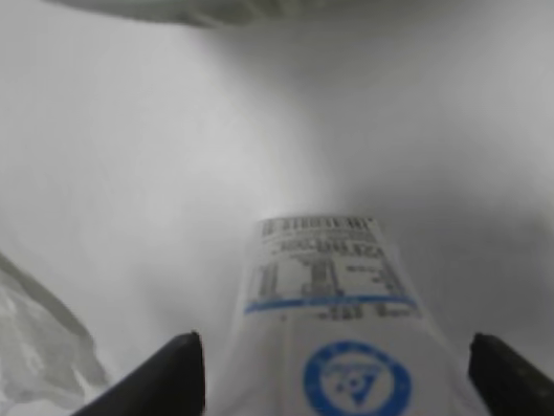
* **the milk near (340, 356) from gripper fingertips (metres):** 0.049
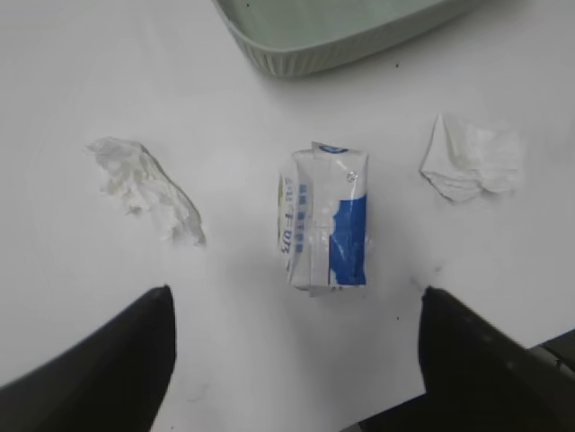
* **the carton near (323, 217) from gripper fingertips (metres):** 0.093
